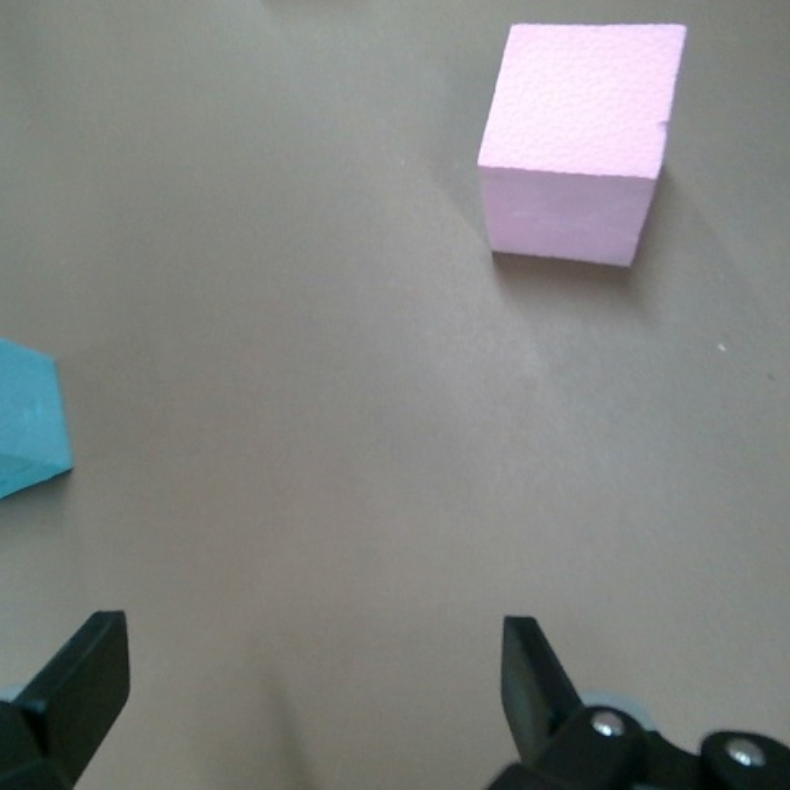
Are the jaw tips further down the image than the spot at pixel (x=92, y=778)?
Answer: no
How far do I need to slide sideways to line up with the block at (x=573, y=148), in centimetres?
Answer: right by 8.5 cm
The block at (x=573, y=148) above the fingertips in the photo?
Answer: yes
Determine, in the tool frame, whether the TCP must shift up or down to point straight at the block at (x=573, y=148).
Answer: up
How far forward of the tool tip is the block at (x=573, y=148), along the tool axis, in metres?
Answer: 0.072 m
